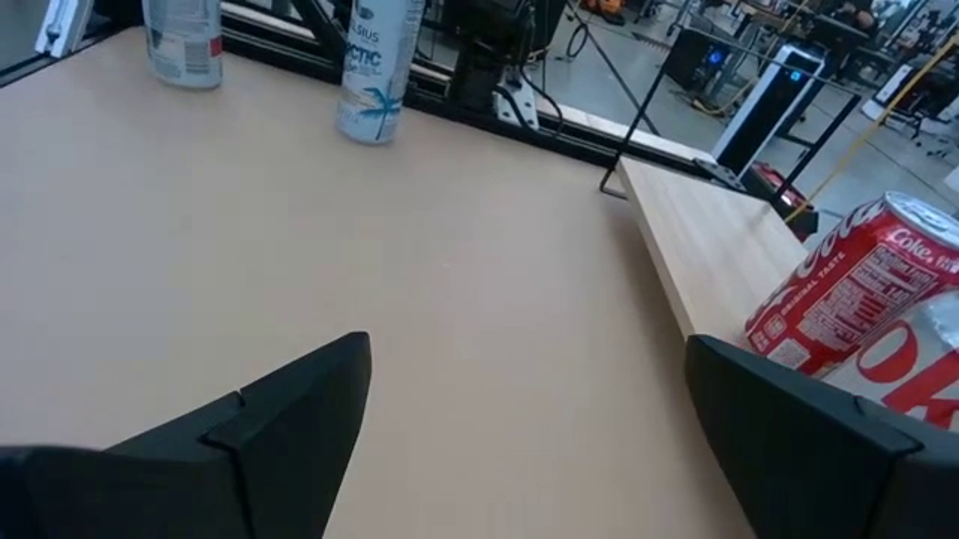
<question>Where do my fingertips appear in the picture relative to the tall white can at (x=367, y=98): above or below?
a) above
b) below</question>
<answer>b) below</answer>
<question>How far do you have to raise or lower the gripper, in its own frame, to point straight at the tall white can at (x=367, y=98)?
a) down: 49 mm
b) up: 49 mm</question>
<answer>b) up: 49 mm</answer>
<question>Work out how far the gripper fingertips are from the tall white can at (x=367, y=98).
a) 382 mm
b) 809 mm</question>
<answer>a) 382 mm</answer>
